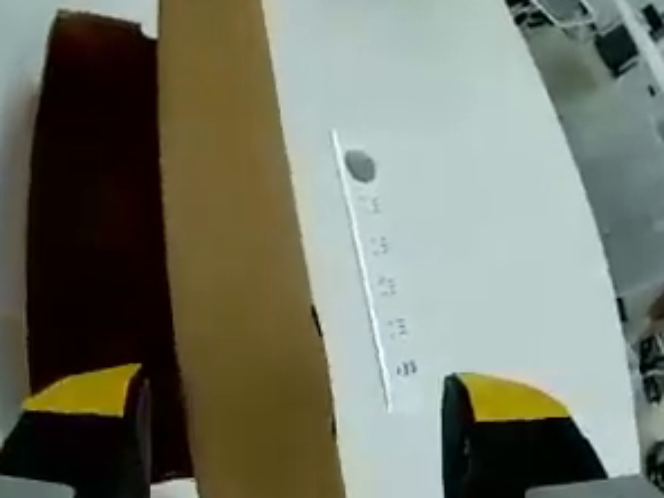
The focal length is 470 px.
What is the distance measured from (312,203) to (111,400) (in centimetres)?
42.1

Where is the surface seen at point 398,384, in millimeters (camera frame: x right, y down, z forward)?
(71, 144, 485)

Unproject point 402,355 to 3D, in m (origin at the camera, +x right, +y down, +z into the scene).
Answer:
(0.077, 0.116, 0.502)

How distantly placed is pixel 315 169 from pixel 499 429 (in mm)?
451

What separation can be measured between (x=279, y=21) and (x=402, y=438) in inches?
20.87

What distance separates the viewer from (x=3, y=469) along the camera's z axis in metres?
0.063

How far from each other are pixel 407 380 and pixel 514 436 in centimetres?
42.5

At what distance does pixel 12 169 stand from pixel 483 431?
1.233 ft

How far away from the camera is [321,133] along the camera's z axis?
544mm

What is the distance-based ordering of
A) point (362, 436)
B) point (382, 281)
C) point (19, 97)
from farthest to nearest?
point (382, 281)
point (362, 436)
point (19, 97)

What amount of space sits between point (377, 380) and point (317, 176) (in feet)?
0.750

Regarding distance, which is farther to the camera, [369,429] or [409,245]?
[409,245]

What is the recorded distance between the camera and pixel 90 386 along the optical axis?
0.092m

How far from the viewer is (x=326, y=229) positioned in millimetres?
499

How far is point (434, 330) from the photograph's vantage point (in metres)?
0.545

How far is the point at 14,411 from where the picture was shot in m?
0.263

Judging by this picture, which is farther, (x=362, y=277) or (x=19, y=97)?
(x=362, y=277)

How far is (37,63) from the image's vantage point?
35.2 cm

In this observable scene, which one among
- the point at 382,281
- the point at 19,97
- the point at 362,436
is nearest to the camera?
the point at 19,97

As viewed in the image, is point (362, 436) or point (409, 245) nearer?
point (362, 436)

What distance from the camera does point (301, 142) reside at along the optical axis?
52.0 cm

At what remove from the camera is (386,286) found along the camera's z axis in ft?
1.712

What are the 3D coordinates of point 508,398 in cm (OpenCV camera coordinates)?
(3.9, 3.4, 9.7)
